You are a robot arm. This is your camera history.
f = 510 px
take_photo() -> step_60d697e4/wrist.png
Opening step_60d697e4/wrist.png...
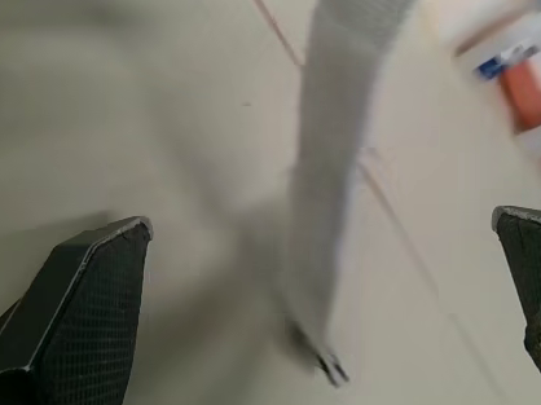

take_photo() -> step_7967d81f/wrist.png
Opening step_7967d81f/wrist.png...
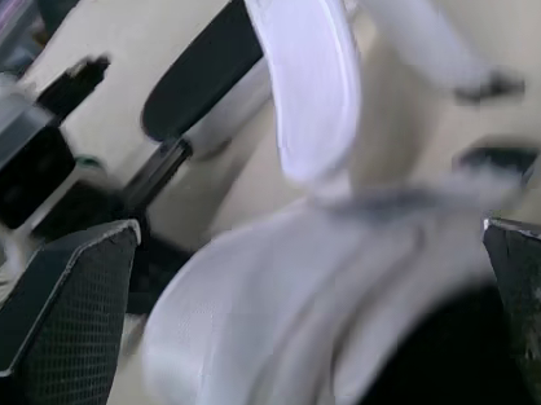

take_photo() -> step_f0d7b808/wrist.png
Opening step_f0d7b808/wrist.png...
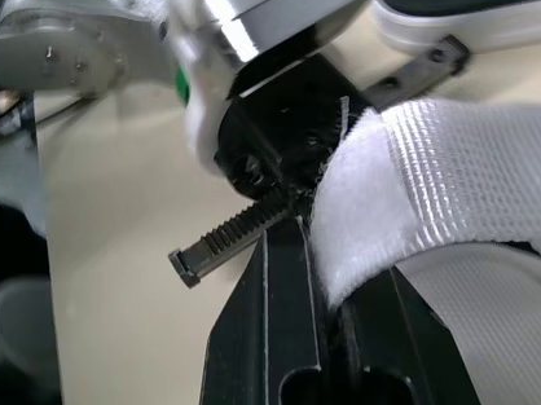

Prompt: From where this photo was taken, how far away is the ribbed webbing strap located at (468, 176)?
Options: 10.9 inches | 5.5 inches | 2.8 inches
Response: 2.8 inches

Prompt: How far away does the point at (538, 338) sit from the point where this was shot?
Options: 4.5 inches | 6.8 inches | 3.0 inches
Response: 4.5 inches

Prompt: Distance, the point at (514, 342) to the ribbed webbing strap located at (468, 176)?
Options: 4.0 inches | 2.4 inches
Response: 2.4 inches

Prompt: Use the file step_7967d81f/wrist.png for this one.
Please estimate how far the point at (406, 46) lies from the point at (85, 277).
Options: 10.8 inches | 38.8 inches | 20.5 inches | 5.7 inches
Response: 5.7 inches

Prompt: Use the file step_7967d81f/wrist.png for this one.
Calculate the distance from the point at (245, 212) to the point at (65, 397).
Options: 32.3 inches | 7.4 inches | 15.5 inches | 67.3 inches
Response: 7.4 inches

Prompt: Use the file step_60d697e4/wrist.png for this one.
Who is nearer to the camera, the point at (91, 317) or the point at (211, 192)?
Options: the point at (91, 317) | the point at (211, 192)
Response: the point at (91, 317)

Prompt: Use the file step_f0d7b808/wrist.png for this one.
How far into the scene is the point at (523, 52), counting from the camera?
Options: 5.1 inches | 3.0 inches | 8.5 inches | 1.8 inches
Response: 8.5 inches

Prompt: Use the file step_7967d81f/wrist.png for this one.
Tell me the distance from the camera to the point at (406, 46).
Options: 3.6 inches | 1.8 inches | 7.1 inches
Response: 7.1 inches

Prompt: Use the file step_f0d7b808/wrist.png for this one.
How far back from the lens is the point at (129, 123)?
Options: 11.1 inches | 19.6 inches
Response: 11.1 inches

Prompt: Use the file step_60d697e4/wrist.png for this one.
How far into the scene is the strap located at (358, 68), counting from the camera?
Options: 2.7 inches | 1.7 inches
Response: 2.7 inches

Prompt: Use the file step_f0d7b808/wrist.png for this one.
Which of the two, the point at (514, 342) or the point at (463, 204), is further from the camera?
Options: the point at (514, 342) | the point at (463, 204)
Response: the point at (514, 342)

